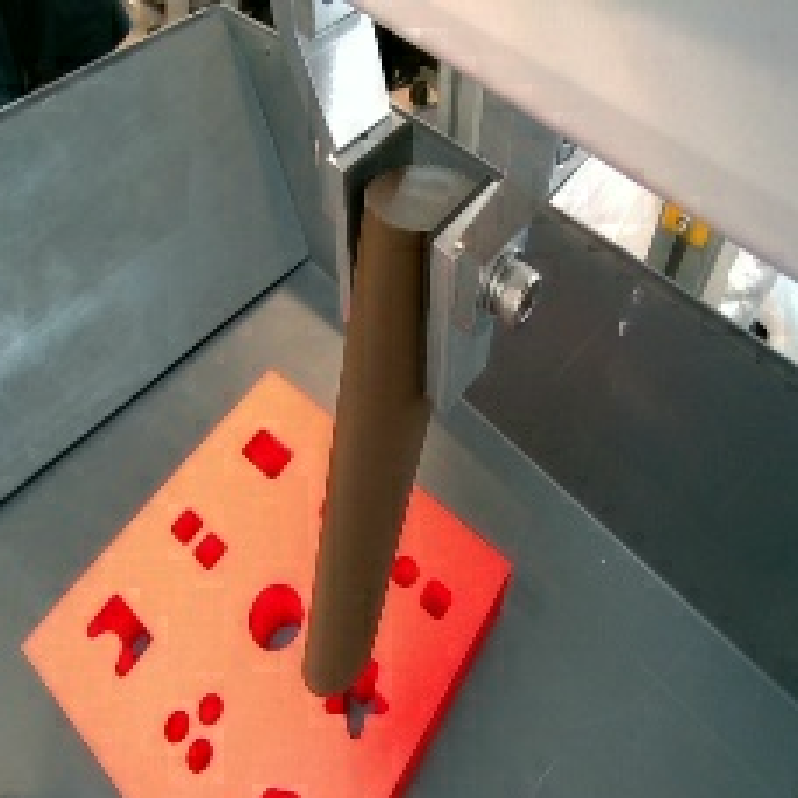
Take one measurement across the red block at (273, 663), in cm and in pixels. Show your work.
True span ≈ 22.9 cm
Edge pixels: (119, 535), (407, 774)
Apparent span = √((407 − 119)² + (774 − 535)²) = 374 px
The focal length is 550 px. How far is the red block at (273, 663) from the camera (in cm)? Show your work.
Depth = focal length × true span ÷ apparent span = 550 × 22.9 ÷ 374 = 33.7 cm
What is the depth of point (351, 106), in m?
0.122
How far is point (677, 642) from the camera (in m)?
0.389
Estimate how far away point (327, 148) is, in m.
0.124
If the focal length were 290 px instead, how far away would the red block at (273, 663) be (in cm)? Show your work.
Depth = focal length × true span ÷ apparent span = 290 × 22.9 ÷ 374 = 17.8 cm
